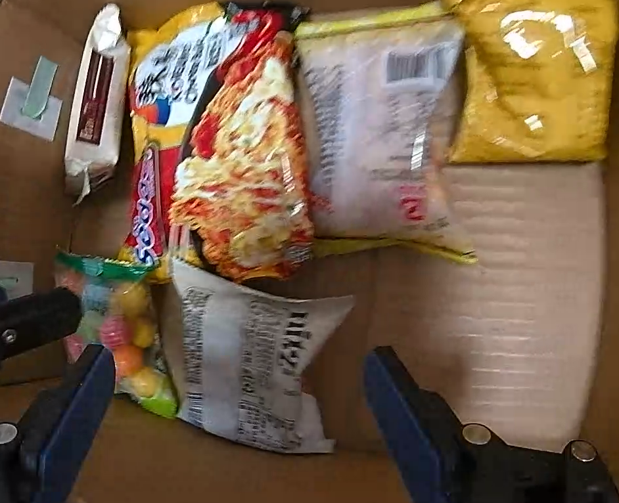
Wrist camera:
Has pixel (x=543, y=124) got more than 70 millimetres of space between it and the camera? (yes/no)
Yes
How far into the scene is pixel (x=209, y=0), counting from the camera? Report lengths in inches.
Looks like 7.8 inches.
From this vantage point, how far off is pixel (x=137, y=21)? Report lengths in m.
It's 0.210 metres away.
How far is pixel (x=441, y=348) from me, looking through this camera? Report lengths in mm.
Looks like 180 millimetres.
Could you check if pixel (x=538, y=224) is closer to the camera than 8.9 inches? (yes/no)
Yes
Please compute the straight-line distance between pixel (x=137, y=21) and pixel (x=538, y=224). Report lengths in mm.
Best guess: 256 millimetres.
